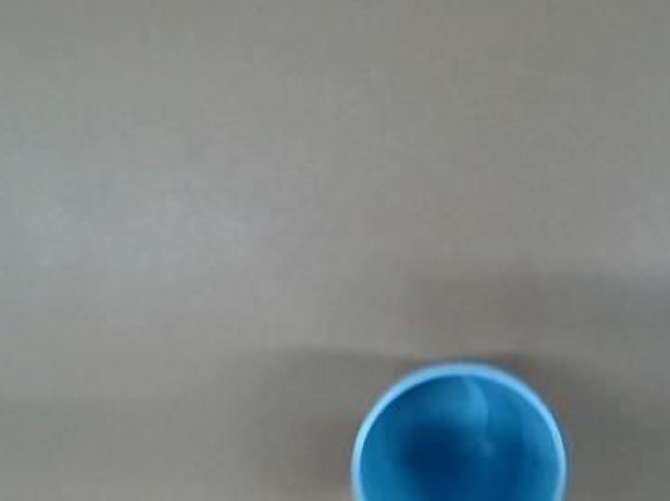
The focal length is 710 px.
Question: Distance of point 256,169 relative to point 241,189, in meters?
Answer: 0.013 meters

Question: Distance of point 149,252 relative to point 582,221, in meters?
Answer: 0.225 meters

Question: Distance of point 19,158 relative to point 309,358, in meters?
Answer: 0.182 meters

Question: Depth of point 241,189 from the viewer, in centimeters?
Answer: 37.6 centimeters

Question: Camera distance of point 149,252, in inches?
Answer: 14.9 inches

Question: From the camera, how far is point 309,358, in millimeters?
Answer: 371 millimeters

